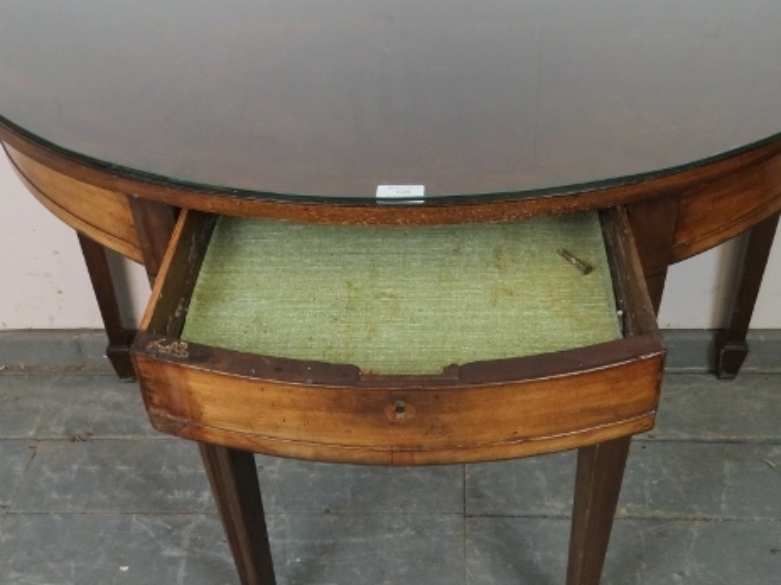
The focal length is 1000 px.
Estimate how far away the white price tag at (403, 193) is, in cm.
81.4
